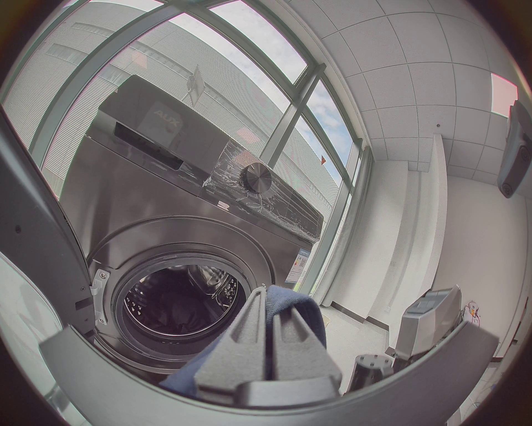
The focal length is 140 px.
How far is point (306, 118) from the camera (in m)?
1.349
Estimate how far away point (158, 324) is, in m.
0.292
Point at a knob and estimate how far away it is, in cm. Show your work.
Position in the image: (257, 175)
Edges: (251, 163), (265, 191)
Apparent size = √((265 - 251)² + (191 - 163)²) = 31 px
Physical size ≈ 5.9 cm
Depth = focal length · physical size / apparent size = 140 · 5.9 / 31 = 26.6 cm
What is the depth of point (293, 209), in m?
0.350
